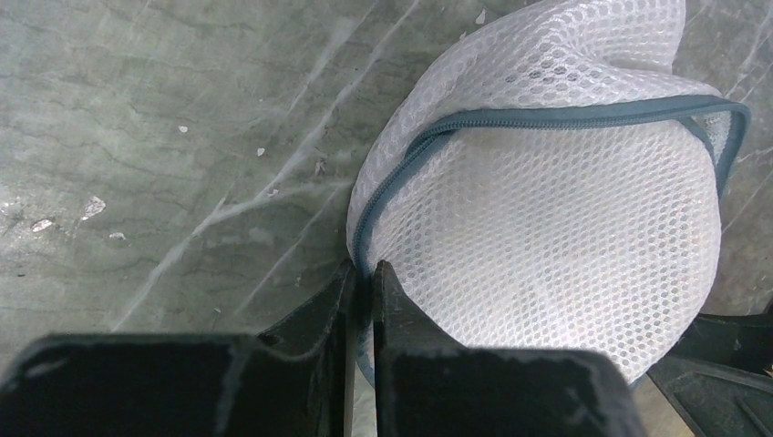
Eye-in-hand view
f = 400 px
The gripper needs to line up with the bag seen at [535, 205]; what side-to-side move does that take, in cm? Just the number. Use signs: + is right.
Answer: 6.2
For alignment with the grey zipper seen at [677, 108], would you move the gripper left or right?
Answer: right
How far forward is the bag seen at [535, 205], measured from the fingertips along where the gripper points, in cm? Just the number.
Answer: 1.7
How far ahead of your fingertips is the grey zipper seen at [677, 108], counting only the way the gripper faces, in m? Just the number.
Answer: 0.026
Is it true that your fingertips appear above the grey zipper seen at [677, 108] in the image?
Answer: no
